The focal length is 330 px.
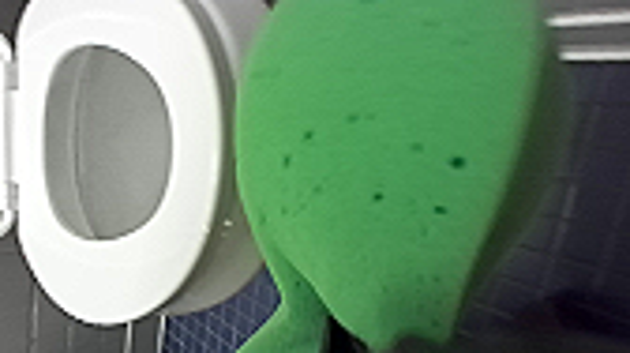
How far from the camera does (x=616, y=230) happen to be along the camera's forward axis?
415 millimetres

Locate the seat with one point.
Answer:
[114, 272]

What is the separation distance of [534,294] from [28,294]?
3.366 ft

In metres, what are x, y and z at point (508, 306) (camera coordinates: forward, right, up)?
(0.485, 0.301, -0.189)

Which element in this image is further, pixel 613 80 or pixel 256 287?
pixel 256 287

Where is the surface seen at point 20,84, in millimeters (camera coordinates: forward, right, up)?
(436, -383, 127)

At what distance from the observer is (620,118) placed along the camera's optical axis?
411 millimetres

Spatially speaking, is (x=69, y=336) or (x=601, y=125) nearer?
(x=601, y=125)

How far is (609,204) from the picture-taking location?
419 mm

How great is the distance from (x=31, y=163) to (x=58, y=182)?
48 mm

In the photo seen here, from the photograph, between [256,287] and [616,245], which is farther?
[256,287]

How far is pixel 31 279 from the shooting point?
756 millimetres

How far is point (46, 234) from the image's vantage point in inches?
15.61

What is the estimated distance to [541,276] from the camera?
46.2 cm

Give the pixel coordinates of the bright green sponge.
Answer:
(395, 159)

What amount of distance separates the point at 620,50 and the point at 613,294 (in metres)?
0.312

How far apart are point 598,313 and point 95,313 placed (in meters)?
0.605

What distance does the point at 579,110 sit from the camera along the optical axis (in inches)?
17.15

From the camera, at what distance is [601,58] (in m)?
0.420
